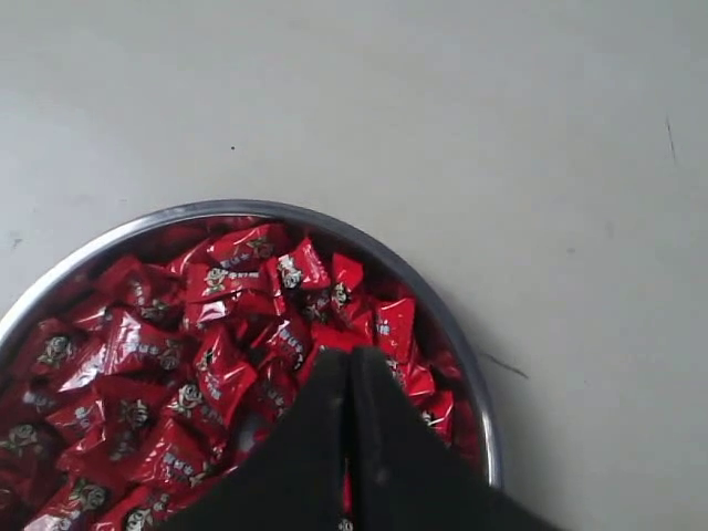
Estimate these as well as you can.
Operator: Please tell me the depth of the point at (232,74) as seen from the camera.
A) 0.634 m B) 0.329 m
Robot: B) 0.329 m
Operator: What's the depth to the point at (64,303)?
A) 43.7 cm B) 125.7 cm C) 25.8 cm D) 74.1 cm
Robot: C) 25.8 cm
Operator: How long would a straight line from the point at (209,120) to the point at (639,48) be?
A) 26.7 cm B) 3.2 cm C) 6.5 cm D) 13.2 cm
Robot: A) 26.7 cm
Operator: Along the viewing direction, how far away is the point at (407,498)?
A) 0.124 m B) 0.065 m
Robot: B) 0.065 m
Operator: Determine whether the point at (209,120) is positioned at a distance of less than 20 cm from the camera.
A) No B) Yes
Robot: A) No
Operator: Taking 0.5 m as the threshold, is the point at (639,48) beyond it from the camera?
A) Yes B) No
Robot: B) No
